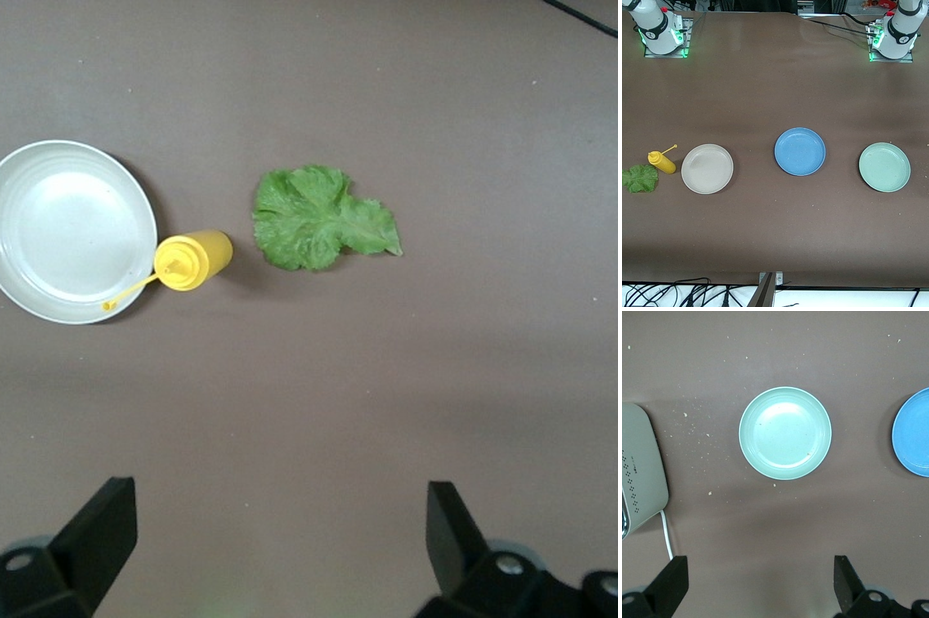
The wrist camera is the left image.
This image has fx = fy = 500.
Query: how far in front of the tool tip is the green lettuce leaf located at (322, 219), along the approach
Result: The green lettuce leaf located at (322, 219) is 39.4 cm ahead.
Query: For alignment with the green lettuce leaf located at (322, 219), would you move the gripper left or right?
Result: For the green lettuce leaf located at (322, 219), it's right.
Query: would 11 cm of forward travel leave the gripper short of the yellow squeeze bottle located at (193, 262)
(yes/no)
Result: Yes.
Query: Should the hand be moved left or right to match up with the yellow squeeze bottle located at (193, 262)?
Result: Left!
